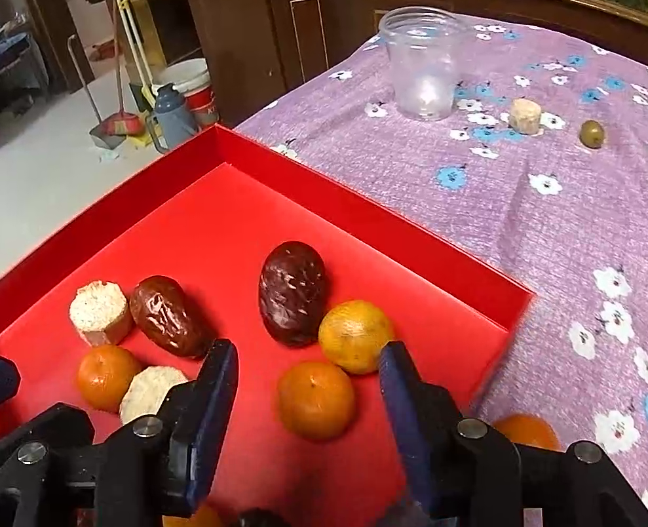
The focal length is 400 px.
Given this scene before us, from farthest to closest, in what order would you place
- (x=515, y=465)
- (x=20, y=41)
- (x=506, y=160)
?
(x=20, y=41) > (x=506, y=160) > (x=515, y=465)

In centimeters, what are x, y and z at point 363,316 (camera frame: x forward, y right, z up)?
(16.8, 1.7, -2.2)

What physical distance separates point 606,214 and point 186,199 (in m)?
0.299

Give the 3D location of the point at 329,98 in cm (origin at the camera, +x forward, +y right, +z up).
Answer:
(35.6, 0.7, 15.4)

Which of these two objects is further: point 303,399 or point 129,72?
point 129,72

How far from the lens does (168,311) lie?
0.181 m

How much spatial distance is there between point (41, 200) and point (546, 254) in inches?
87.30

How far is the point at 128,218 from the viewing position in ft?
0.816

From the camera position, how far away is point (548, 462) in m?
0.069

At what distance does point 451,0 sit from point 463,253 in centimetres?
118.6

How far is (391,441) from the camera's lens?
161 mm

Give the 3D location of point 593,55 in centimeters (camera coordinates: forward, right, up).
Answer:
(40.9, 37.8, 28.0)

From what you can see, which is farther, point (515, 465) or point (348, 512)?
point (348, 512)

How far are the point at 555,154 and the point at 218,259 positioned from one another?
0.271m

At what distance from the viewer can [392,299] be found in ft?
0.680

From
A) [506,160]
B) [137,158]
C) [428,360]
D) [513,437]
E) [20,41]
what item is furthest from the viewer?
[20,41]

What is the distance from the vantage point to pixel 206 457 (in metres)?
0.075

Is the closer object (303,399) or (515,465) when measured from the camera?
(515,465)

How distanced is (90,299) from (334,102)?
27.0 cm

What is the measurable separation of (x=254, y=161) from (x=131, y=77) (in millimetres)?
2099

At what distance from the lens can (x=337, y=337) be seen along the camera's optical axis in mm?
166

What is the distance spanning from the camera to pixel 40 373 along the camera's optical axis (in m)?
0.185

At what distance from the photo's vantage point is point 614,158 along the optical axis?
27.0 centimetres
